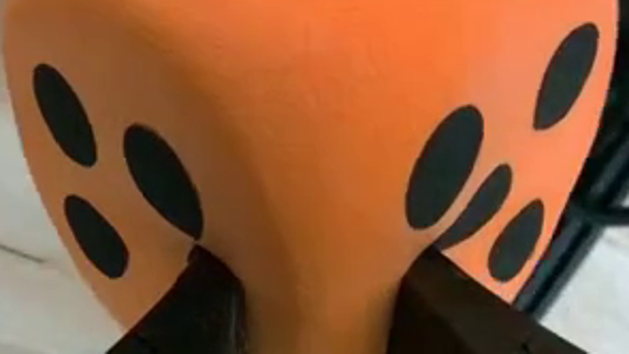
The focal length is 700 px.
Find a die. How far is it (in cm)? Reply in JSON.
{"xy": [308, 45], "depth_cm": 7.7}
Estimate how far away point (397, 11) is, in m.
0.079
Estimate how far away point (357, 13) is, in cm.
7.8
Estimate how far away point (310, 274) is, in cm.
8.6
